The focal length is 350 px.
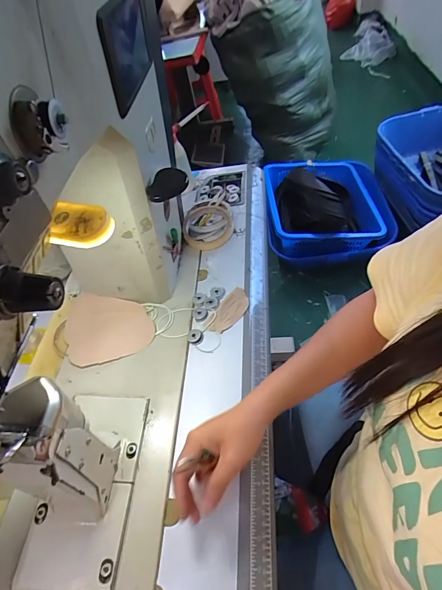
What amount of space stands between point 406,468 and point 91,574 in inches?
12.46

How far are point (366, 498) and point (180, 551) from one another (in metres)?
0.19

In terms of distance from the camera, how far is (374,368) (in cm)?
29.5

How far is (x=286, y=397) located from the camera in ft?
1.27

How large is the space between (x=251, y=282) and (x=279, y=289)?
946mm

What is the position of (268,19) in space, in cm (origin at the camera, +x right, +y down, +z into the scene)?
(18.4, -106.8, 134.9)

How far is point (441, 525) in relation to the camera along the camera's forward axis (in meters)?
0.20

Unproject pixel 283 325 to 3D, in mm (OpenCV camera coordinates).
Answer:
(253, 123, 1411)

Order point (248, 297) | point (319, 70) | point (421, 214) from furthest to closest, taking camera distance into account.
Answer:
point (319, 70), point (421, 214), point (248, 297)

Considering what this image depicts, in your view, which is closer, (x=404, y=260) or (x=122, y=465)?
(x=404, y=260)

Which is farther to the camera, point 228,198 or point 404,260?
point 228,198

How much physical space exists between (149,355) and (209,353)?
87mm

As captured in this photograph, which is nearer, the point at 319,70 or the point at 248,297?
the point at 248,297

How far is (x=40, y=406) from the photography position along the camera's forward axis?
284mm

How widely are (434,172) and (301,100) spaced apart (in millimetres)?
719

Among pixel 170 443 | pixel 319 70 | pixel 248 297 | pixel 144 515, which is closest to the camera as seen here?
pixel 144 515

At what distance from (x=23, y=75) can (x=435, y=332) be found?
31.2cm

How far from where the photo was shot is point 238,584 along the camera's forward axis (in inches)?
13.04

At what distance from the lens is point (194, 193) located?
733mm

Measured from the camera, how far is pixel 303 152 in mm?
1966

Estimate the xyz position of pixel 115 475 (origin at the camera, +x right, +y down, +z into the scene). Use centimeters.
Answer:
(-12.0, 20.5, 39.6)

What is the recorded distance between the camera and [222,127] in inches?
91.59

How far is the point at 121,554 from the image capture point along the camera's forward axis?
35.5 centimetres
